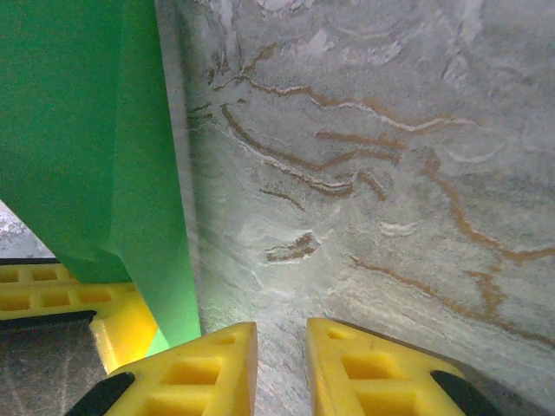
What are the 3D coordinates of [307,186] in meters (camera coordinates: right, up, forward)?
(0.008, 0.006, 0.090)

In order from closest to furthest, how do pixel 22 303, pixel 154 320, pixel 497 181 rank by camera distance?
pixel 497 181
pixel 22 303
pixel 154 320

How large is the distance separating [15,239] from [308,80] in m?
0.706

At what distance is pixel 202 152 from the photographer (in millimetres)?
123

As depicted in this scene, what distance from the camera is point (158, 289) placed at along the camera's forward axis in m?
0.138

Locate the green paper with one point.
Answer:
(79, 130)

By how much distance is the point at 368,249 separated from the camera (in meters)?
0.080

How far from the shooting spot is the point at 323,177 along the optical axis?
8.5cm

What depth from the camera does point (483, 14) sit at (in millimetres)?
53

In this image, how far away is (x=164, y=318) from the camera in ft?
0.465

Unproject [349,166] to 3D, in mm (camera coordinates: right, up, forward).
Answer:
(17, 10, 79)

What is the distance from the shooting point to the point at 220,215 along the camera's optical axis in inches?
4.91

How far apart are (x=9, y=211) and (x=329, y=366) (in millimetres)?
717

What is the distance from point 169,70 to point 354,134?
84mm

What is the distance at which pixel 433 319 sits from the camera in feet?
0.238

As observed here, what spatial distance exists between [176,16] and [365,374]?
12.2 centimetres

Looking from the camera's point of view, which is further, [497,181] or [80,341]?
[80,341]

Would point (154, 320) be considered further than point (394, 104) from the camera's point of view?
Yes
